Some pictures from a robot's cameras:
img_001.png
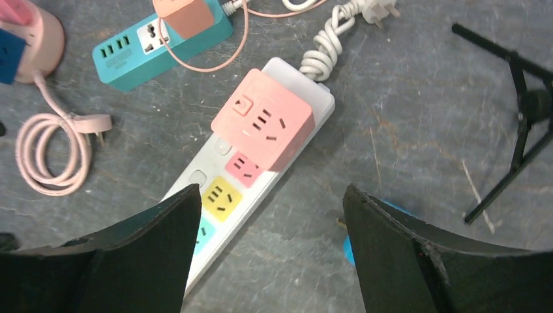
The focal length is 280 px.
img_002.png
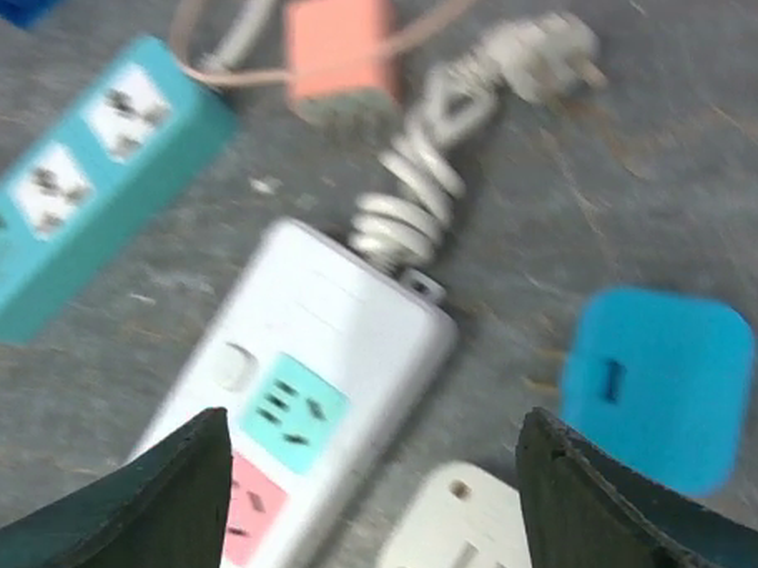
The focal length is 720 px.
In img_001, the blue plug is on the left.
